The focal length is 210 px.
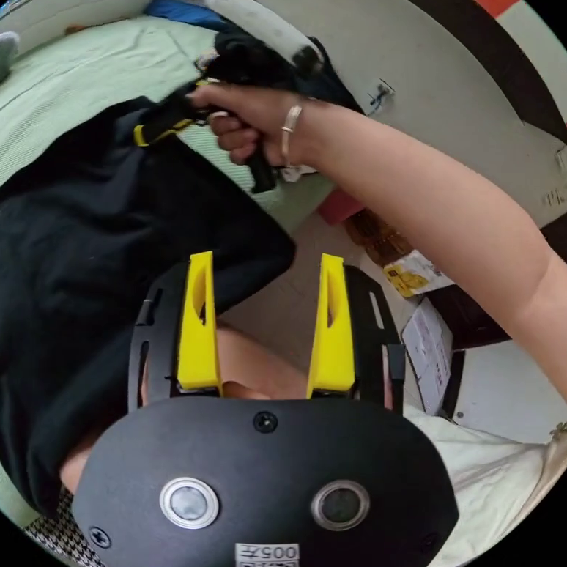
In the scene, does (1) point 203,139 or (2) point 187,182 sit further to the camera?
(1) point 203,139

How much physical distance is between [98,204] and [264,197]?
27.8 cm

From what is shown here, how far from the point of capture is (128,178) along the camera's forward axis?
216mm

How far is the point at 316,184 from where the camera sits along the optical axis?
0.481m

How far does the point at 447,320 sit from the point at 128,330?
8.123 ft

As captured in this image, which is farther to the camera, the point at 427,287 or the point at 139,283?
the point at 427,287

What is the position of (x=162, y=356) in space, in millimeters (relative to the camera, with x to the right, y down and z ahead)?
(-45, 28, 67)

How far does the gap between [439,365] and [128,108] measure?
7.947 ft

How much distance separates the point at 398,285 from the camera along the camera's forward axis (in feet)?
4.542

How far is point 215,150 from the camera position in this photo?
0.315 metres

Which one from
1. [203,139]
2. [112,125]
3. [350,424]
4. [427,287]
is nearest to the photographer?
[350,424]

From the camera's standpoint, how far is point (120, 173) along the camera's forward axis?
0.211m

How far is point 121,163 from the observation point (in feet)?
0.696

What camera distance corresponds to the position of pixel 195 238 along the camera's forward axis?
0.255 metres

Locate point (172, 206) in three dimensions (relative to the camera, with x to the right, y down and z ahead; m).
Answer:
(-0.151, -0.103, 0.242)

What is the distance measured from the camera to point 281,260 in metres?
0.308

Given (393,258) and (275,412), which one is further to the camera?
(393,258)

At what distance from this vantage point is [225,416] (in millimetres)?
49

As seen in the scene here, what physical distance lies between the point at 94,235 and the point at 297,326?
894mm

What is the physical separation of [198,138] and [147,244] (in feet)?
0.787

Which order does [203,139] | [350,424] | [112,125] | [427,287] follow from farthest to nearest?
[427,287] → [203,139] → [112,125] → [350,424]

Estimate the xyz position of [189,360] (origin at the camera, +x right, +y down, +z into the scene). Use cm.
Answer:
(-3.4, 2.9, 6.8)

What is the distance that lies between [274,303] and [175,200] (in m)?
0.746
